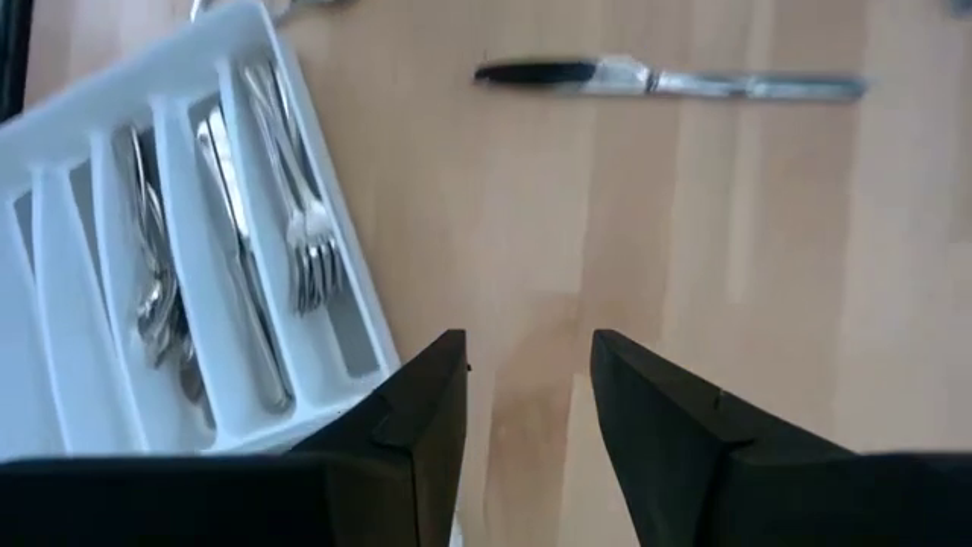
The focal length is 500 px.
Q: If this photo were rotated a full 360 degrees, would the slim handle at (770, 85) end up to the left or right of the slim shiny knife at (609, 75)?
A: right
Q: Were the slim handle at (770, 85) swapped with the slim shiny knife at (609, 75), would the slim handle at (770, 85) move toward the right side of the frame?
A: no
